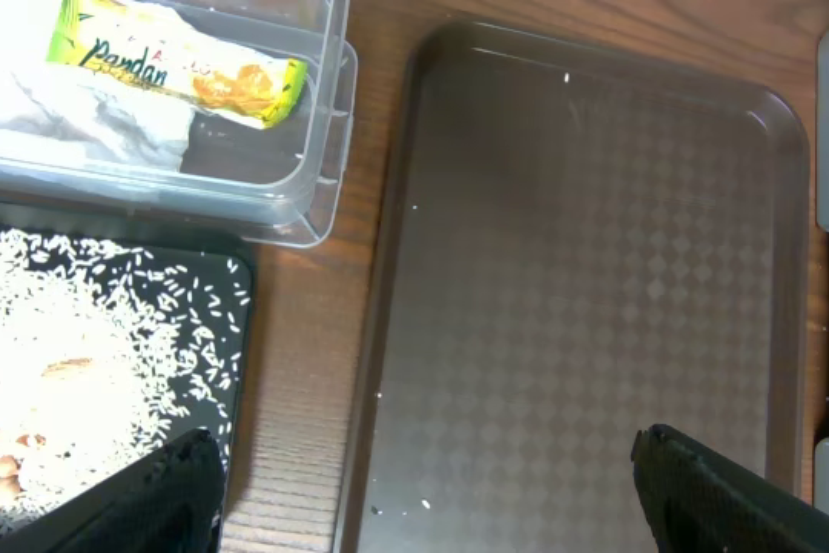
Figure out whether the white tissue lies left or right of the hand.
left
wrist camera vertical offset from the tool axis to the yellow-green wrapper
I need it in inches.
2.8 up
In the gripper's own frame, where vertically is the white tissue compared with the gripper's line of pointing? I need it in inches.
1.4 up
Determine if the end effector, advanced 5 in along its pointing direction, would still be short of the brown serving tray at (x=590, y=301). (Y/N)
Y.
